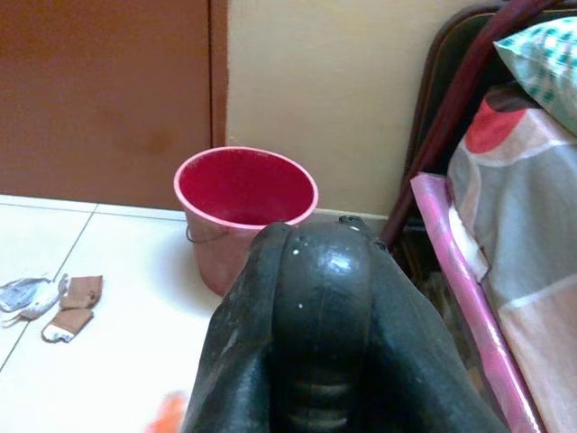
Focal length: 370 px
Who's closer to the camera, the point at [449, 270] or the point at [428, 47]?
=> point at [449, 270]
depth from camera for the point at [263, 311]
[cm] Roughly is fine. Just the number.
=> 6
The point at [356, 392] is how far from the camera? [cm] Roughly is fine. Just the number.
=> 6
